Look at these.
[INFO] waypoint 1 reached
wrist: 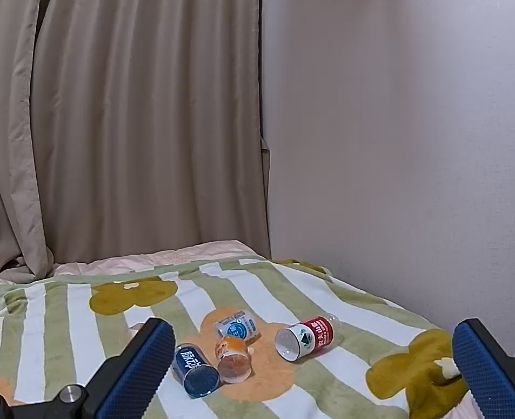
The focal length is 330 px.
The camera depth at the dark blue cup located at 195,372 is nineteen inches.
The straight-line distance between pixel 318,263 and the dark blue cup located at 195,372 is thirty inches.
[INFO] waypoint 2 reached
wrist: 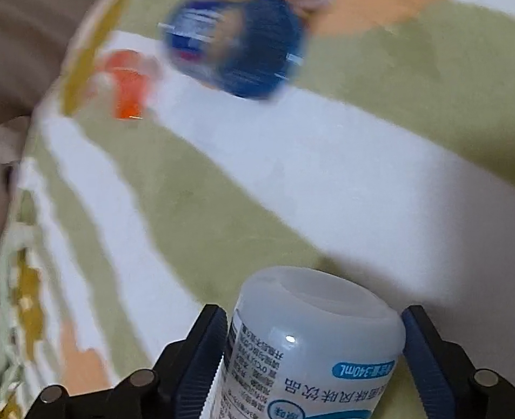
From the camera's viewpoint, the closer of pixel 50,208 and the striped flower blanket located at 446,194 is the striped flower blanket located at 446,194.
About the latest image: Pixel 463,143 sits four inches from the camera.
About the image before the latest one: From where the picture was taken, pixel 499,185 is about twenty-two inches away.
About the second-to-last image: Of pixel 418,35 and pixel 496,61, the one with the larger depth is pixel 418,35.
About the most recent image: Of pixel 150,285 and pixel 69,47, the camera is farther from pixel 69,47.
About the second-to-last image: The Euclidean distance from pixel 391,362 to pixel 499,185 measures seventeen inches.
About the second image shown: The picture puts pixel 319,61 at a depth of seven inches.
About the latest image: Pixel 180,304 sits eight inches from the camera.
